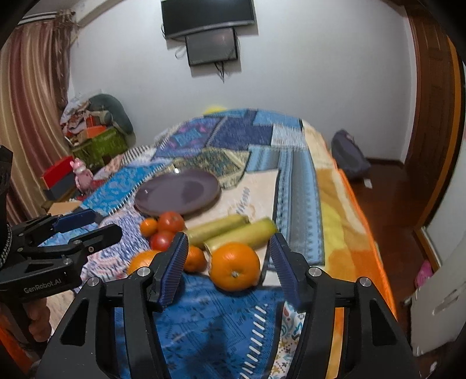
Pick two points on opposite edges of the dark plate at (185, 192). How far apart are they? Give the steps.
Real span ≈ 19.3 cm
Opposite edges: (134, 203), (219, 184)
Span in pixels = sqrt((219 - 134)^2 + (203 - 184)^2) = 87 px
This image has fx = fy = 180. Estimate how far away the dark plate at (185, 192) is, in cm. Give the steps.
Distance from the camera = focal length * real span / span in pixels = 180 * 19.3 / 87 = 39.9 cm
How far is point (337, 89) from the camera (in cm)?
115.4
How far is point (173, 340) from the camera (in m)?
0.137
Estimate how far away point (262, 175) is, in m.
0.425
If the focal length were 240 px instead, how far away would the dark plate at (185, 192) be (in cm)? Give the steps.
Distance from the camera = focal length * real span / span in pixels = 240 * 19.3 / 87 = 53.2 cm
